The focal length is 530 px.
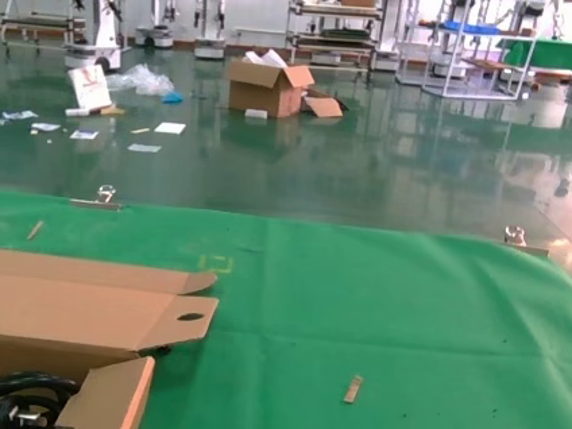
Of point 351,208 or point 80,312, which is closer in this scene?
point 80,312

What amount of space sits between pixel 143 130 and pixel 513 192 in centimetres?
234.9

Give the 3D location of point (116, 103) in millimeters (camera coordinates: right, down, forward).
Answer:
(-1335, -879, 4058)

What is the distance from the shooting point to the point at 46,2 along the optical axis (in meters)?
5.269

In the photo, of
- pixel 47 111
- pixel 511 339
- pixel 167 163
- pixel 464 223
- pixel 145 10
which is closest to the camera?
pixel 511 339

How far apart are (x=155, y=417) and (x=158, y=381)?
41 mm

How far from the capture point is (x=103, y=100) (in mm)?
3823

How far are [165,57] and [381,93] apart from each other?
231.2cm

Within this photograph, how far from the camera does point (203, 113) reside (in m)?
4.002

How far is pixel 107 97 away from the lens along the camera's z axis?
3.870m

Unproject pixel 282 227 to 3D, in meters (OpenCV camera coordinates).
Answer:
(-0.006, 0.018, 0.733)

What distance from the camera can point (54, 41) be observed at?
544.7cm

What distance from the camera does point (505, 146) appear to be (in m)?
3.933

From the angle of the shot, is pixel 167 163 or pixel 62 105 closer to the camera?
pixel 167 163

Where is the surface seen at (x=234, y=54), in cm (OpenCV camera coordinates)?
(-56.7, -172.4, 567.6)

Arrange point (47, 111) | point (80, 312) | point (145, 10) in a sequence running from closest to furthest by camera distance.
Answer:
point (80, 312), point (47, 111), point (145, 10)

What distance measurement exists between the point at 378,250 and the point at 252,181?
229.7 centimetres

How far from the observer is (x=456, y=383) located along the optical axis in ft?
1.569

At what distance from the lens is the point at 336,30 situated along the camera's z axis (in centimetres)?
533.7

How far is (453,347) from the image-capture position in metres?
0.526

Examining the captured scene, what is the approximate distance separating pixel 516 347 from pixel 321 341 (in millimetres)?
190

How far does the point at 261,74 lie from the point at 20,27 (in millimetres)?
3084

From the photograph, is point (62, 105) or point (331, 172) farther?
point (62, 105)
